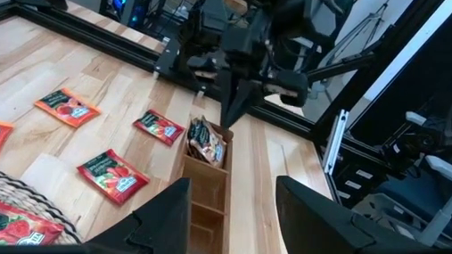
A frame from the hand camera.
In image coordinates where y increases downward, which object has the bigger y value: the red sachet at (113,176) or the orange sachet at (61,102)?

the red sachet

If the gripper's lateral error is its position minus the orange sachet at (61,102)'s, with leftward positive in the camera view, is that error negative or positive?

negative

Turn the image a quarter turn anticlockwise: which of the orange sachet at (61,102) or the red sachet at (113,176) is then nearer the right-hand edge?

the red sachet

